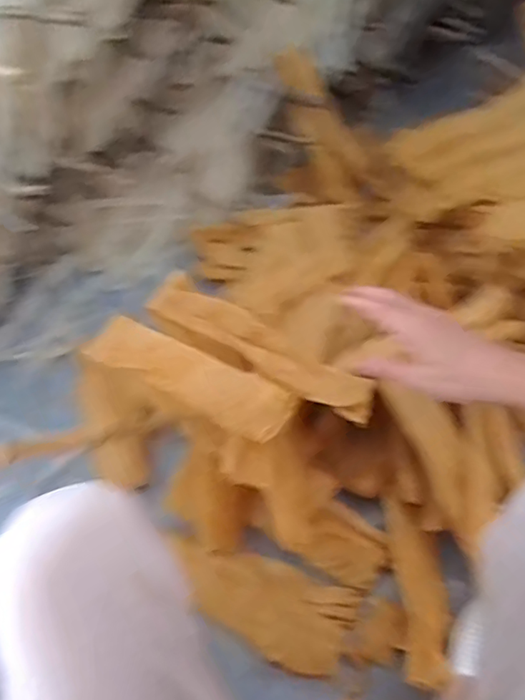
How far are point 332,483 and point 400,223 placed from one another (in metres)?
0.542

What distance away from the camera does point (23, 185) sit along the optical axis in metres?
0.926

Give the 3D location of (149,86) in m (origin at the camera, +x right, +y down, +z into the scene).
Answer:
(-0.228, -0.531, 1.124)

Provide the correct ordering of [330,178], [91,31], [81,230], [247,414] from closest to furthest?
[247,414] < [91,31] < [81,230] < [330,178]

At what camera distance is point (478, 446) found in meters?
0.780

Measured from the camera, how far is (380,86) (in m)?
1.519

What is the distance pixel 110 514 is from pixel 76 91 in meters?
0.939

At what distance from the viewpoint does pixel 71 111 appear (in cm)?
108.3

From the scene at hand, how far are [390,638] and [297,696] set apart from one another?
5.52 inches

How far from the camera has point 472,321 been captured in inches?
30.69

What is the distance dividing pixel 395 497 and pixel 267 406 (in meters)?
0.254

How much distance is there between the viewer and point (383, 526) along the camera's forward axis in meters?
0.780

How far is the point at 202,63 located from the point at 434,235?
0.603 meters

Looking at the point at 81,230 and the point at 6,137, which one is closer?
the point at 6,137

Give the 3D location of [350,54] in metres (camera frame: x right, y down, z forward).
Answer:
(0.191, -0.643, 1.216)

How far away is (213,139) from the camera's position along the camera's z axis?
1.213 m

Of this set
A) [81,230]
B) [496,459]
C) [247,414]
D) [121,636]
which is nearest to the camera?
[121,636]

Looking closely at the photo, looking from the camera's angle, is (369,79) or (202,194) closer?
(202,194)

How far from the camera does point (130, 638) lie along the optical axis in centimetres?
35.0

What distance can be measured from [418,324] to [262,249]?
2.172ft

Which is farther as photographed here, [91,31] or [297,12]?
[297,12]

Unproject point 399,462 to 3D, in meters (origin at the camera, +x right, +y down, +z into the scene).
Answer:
(0.202, 0.165, 0.823)

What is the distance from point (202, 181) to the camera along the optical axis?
4.025ft
